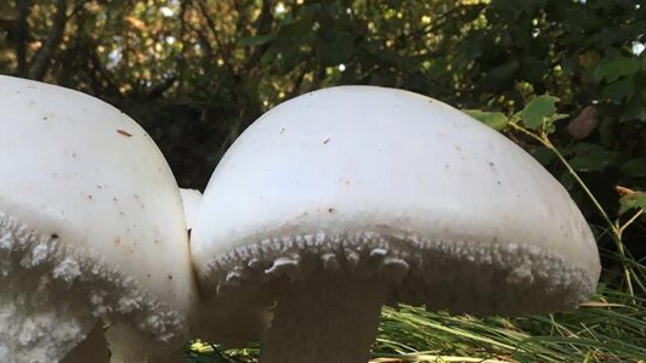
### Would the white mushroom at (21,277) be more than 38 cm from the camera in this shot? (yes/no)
no

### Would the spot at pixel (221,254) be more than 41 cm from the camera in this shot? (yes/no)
no

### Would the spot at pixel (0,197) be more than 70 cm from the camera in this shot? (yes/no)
no

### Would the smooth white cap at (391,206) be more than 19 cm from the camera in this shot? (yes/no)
yes

